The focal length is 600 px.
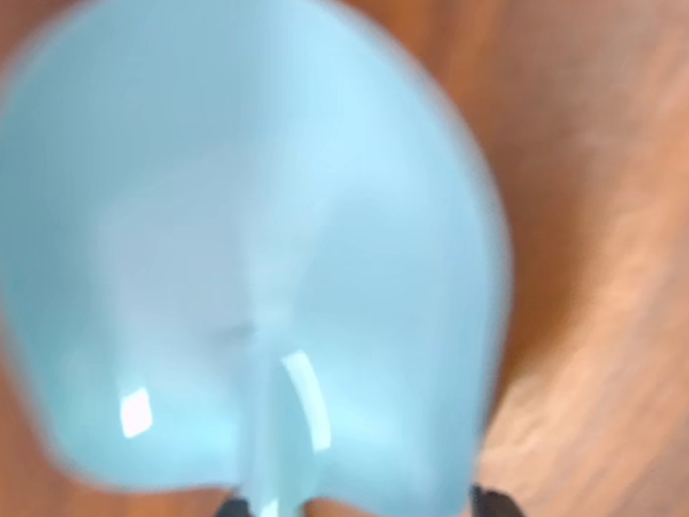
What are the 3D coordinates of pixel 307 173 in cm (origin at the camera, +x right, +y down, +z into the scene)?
(-0.6, -1.4, 10.1)

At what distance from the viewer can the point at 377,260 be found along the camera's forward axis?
0.106 meters

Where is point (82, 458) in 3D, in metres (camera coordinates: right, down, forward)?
(-0.057, 0.040, 0.133)

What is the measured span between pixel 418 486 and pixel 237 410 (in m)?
0.039

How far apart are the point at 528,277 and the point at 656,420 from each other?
0.035 meters

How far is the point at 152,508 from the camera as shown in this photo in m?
0.137

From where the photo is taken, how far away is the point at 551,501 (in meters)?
0.123

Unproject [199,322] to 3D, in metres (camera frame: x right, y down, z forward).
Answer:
(-0.028, 0.011, 0.116)

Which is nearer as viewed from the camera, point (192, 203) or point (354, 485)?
point (192, 203)

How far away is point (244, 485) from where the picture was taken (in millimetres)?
123

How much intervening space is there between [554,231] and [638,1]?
36mm

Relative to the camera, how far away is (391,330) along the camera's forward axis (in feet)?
0.364

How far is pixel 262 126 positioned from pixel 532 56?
0.045 meters

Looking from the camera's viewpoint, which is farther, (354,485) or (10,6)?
(354,485)

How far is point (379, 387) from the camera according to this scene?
0.381 feet

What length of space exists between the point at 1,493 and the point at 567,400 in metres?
0.127

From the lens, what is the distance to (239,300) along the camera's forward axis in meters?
0.112

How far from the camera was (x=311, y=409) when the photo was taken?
0.120 metres

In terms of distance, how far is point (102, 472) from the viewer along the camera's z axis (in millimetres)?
133

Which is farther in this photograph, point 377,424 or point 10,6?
point 377,424

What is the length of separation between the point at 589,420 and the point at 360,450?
0.043 metres
